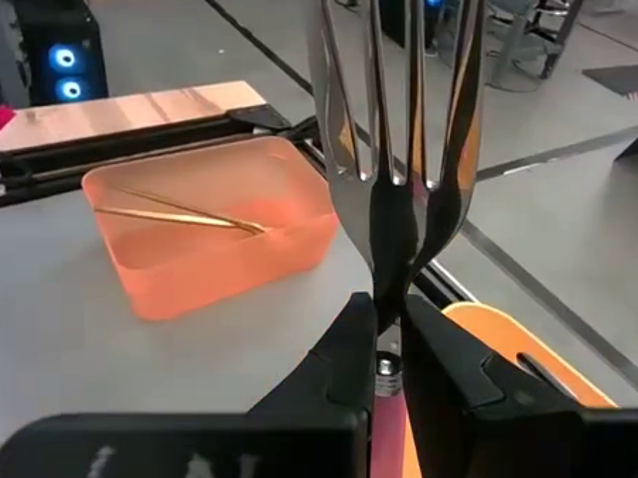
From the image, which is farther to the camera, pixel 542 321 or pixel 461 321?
pixel 542 321

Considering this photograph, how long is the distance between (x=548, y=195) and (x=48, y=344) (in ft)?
7.226

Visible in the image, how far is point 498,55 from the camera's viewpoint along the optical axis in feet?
10.358

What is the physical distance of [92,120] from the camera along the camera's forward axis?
0.538m

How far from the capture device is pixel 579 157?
2.421 metres

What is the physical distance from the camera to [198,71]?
261.0 cm

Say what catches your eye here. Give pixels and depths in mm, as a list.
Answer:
- gold fork [204, 219]: 445 mm

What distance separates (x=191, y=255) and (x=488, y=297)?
4.711 feet

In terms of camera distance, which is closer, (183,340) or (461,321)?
(461,321)

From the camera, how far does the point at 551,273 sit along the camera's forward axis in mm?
1707

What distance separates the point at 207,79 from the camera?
2547 mm

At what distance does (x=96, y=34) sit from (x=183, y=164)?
61.60 inches

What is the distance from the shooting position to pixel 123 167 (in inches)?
15.37

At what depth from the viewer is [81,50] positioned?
1.682 m

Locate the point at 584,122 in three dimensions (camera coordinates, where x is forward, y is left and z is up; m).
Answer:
(2.774, -1.676, 0.736)

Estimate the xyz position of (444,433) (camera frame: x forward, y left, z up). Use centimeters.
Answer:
(7.2, -2.0, -3.1)

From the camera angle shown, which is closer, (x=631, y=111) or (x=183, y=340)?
(x=183, y=340)

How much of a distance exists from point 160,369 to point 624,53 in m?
4.690
